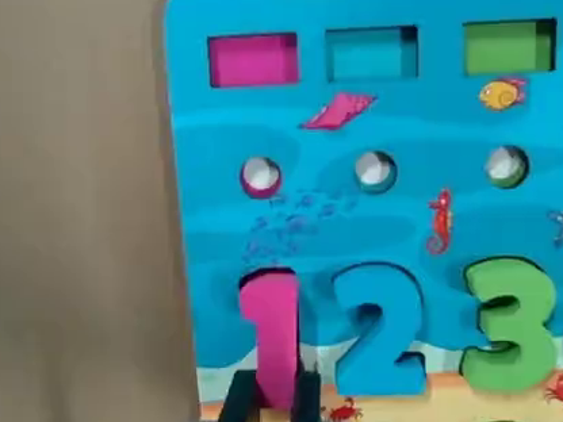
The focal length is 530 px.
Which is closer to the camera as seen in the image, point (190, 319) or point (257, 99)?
point (257, 99)

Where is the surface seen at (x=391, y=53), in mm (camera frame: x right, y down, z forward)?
(29, -42, 140)

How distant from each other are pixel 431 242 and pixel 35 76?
0.122 metres

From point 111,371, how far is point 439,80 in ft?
0.432

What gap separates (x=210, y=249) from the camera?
15.0cm

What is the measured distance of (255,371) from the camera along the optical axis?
0.146 metres

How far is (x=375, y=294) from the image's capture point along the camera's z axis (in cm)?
14.4

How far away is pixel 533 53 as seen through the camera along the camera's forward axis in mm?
137

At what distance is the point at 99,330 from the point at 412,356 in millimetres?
96

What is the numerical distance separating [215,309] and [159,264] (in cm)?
2.3

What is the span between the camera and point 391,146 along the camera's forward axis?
5.57 inches

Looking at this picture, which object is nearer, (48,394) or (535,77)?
(535,77)

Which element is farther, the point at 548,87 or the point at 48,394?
the point at 48,394

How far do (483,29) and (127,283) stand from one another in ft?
0.410

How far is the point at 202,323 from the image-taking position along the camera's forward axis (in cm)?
15.3

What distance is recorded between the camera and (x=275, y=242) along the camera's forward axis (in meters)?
0.148

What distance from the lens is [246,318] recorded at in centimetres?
14.2

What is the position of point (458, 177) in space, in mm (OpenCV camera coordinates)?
(48, -9, 141)

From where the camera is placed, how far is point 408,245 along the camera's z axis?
0.476 ft

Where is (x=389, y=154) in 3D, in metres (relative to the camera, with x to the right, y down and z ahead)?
(0.029, -0.015, 0.142)

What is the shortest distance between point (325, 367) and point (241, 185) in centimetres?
5.8
